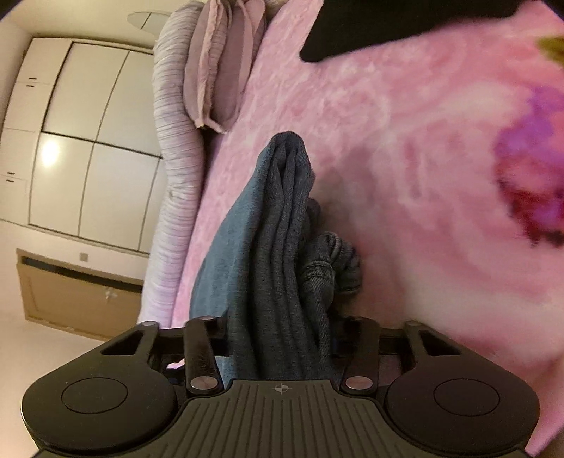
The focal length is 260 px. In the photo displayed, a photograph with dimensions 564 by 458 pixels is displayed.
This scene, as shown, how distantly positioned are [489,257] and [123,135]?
7.343 feet

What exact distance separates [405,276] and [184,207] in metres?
0.734

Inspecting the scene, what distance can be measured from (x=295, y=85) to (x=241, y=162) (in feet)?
0.638

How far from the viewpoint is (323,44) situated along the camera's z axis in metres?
0.205

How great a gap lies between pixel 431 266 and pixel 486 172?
0.147 ft

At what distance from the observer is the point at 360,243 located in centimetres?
13.9

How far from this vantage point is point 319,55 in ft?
0.715

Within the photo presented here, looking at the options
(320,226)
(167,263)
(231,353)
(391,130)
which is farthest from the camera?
(167,263)

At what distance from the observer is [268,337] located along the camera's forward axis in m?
0.093

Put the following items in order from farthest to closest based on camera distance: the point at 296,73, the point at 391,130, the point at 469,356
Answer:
the point at 296,73 > the point at 391,130 > the point at 469,356

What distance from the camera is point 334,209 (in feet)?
0.547

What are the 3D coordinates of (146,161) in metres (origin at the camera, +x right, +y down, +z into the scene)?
(-1.058, -0.666, 1.804)

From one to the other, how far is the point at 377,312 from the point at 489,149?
0.089 metres

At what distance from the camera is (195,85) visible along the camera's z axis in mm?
563

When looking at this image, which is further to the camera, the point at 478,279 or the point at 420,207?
the point at 420,207

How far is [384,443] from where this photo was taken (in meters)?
0.038

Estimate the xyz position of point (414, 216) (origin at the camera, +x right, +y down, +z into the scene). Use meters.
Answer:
(0.060, -0.013, 0.107)

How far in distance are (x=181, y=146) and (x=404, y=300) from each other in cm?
73.0

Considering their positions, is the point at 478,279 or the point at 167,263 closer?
the point at 478,279

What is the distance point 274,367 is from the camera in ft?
0.296

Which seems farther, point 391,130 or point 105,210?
point 105,210

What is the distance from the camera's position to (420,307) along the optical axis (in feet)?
0.315

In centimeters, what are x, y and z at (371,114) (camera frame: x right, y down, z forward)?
(5.7, -8.3, 14.5)
